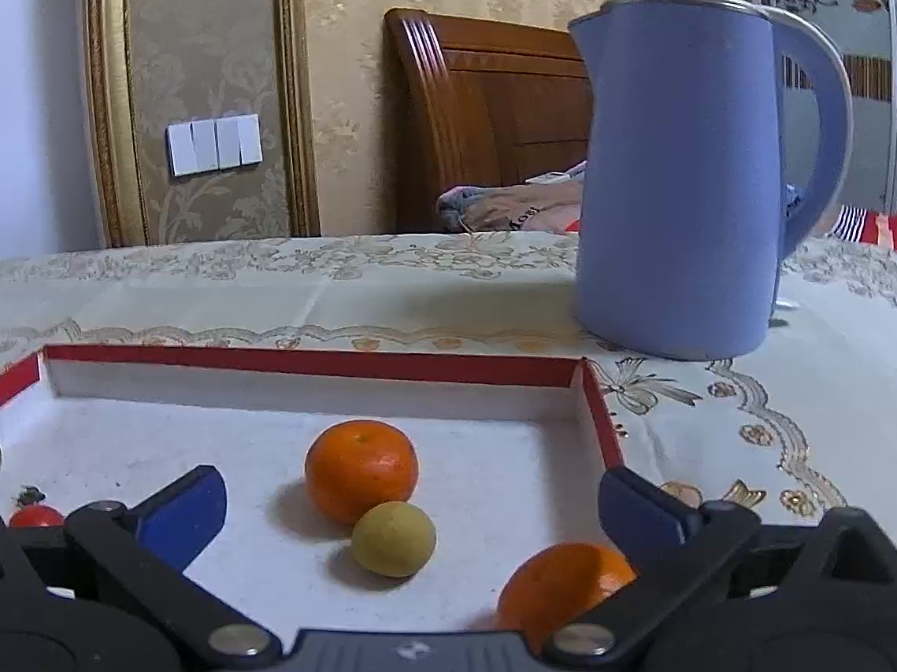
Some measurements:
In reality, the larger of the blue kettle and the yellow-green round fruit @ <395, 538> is the blue kettle.
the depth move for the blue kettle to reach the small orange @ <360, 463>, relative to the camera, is closer
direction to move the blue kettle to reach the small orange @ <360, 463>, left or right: left
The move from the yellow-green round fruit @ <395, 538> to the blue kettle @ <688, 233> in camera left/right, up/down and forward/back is 17.3 cm right, 12.9 cm up and 13.9 cm forward.
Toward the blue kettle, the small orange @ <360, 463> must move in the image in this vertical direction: up.
